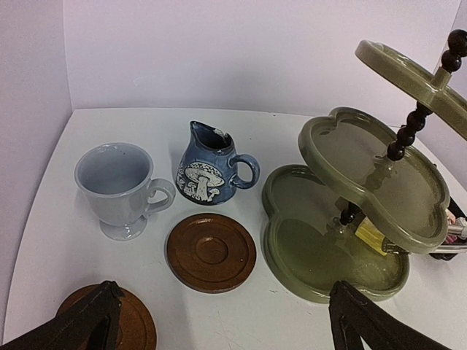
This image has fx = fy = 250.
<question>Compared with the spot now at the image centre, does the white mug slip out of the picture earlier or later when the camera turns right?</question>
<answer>earlier</answer>
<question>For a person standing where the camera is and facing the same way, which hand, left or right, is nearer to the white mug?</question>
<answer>left</answer>
